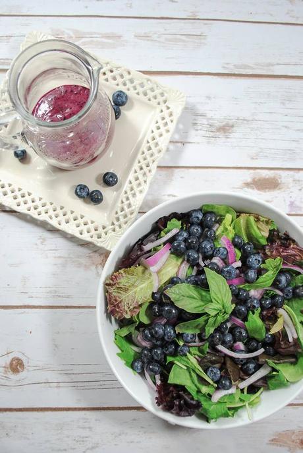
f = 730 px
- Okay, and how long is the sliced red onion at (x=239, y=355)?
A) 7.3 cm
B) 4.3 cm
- B
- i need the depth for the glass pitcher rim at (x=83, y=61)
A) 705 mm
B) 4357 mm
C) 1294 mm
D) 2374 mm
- A
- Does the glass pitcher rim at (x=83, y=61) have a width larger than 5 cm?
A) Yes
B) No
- A
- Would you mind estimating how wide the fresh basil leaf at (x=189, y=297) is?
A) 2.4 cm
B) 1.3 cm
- A
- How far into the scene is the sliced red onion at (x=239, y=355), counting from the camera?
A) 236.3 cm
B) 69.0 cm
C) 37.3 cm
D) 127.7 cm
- B
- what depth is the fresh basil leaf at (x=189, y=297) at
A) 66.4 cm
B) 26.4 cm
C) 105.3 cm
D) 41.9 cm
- A
